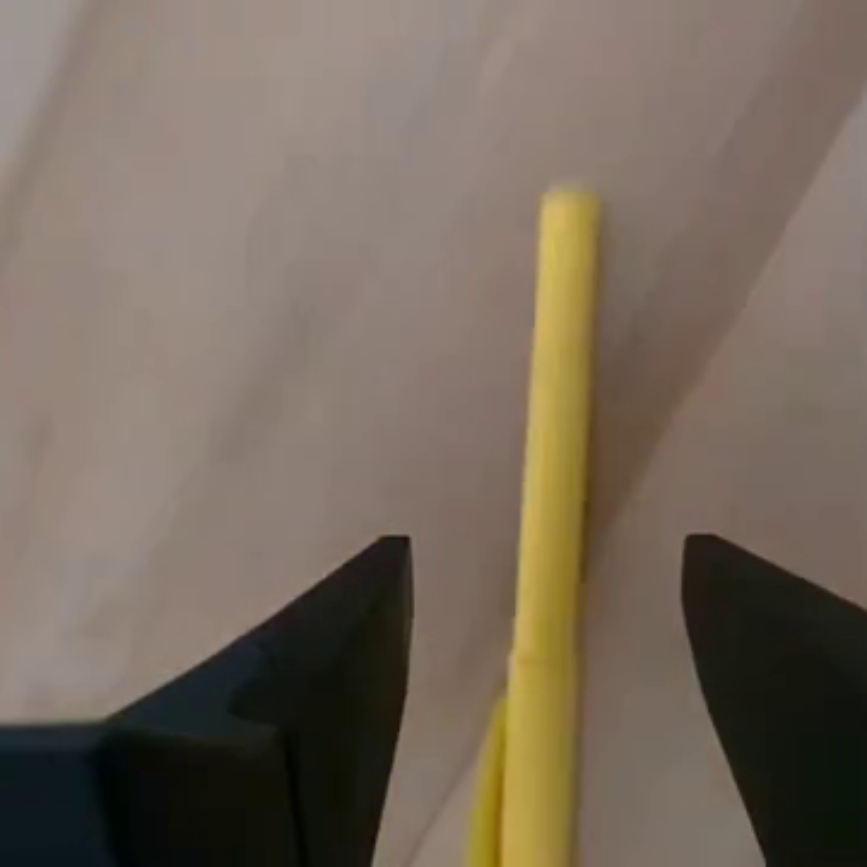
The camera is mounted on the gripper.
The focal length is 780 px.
How far the fingers are from the yellow marker located at (555,458)? In inches, please. No need to be exact. Return JSON. -> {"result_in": 1}
